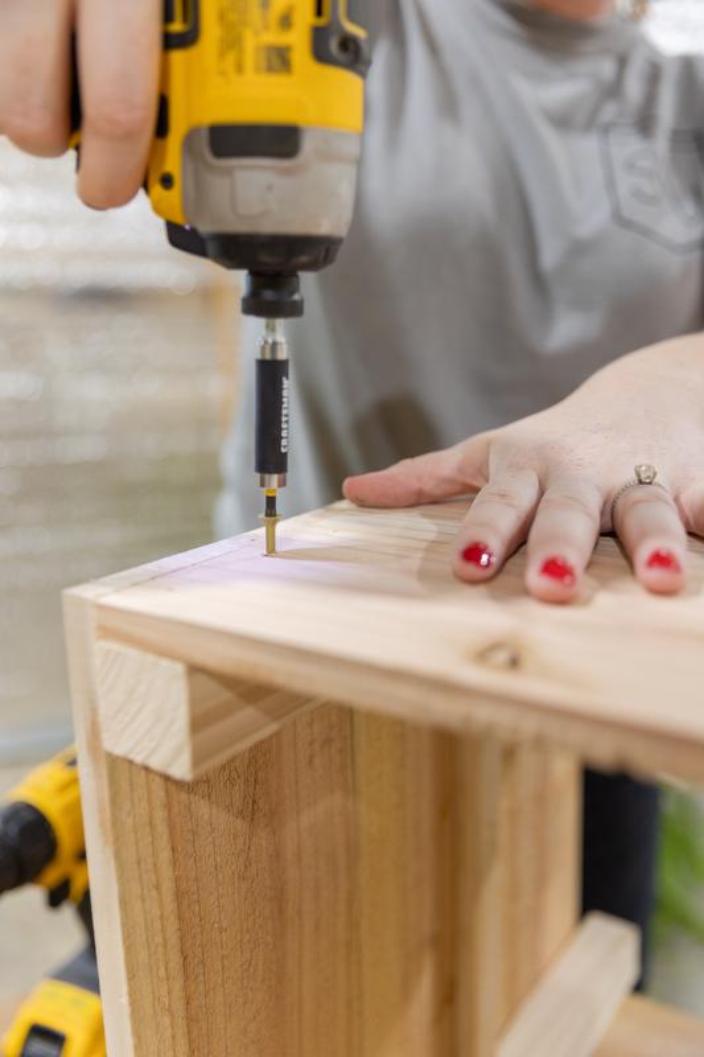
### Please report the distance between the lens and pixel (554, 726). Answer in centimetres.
About 34.7 centimetres from the camera.

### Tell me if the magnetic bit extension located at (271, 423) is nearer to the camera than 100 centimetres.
Yes.

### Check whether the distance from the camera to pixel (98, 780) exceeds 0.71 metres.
No.

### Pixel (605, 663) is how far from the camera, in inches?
It's 14.3 inches away.

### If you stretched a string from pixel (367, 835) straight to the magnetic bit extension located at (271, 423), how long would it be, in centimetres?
They're about 16.0 centimetres apart.

